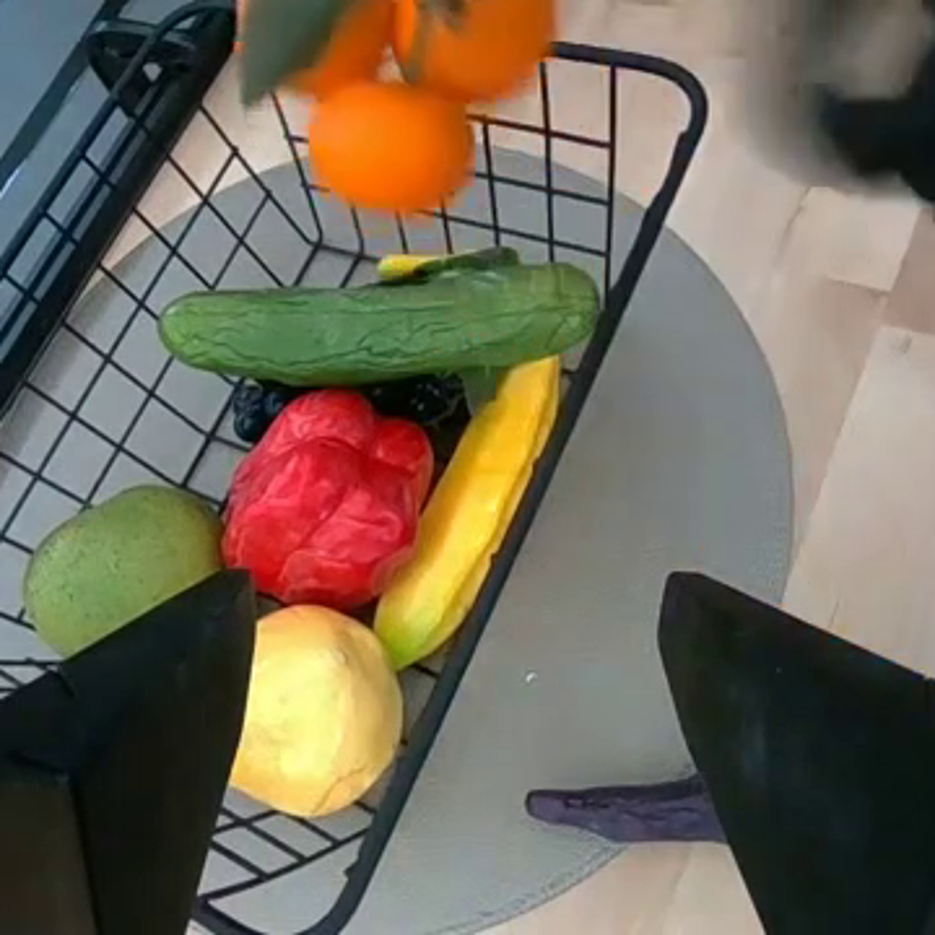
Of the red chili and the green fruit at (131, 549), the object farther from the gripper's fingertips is the green fruit.
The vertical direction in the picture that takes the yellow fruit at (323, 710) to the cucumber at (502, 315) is up.
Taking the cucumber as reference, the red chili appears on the left side in the photo.
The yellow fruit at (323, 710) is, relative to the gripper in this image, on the left.
